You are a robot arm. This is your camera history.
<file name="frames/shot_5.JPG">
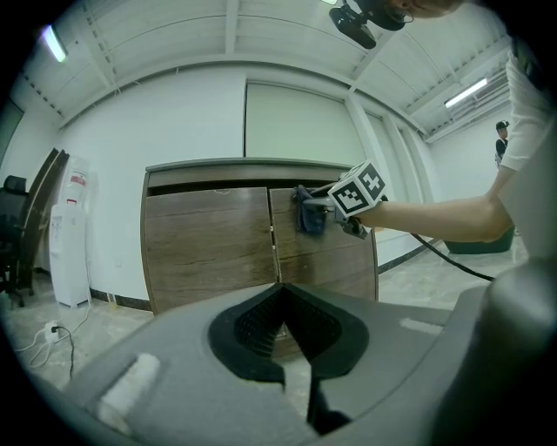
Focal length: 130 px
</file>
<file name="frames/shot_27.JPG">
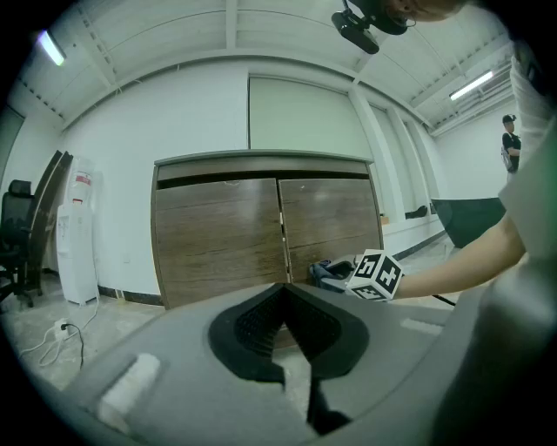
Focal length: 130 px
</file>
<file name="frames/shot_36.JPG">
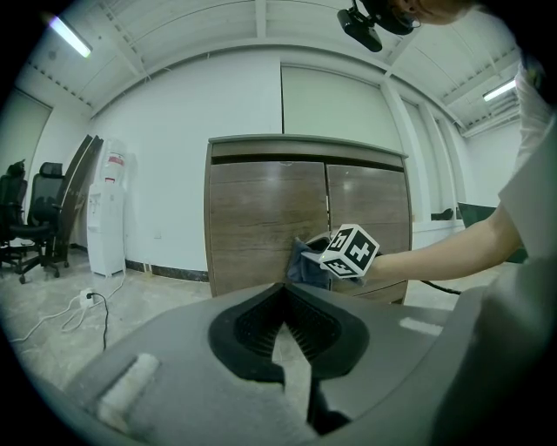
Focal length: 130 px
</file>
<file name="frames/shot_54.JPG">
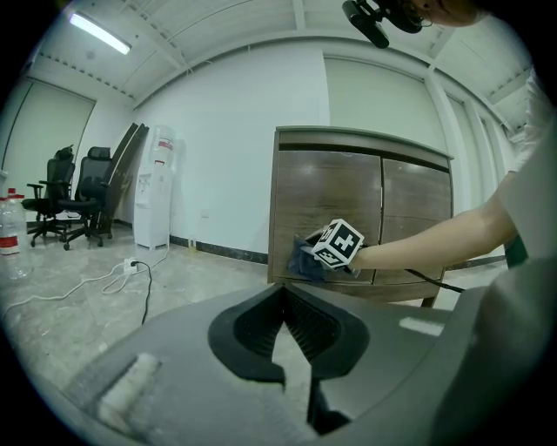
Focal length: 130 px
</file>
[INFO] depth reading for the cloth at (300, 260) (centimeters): 39.3
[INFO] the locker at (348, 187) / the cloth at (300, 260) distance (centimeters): 27.6
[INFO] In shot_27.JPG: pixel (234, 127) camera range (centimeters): 89.8
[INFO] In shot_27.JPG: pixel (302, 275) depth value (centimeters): 35.4
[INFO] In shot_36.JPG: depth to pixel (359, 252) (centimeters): 19.5
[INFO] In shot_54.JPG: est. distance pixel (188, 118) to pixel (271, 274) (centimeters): 183.5
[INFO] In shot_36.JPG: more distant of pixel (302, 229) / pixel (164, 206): pixel (164, 206)
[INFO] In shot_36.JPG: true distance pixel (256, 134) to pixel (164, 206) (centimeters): 98.7
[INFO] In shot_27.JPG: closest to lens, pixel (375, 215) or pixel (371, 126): pixel (375, 215)
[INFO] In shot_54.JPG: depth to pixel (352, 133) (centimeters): 36.5
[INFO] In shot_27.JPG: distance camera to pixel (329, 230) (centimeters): 38.3
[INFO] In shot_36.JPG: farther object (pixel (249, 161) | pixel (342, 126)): pixel (342, 126)
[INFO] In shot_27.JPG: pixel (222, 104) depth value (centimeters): 89.2
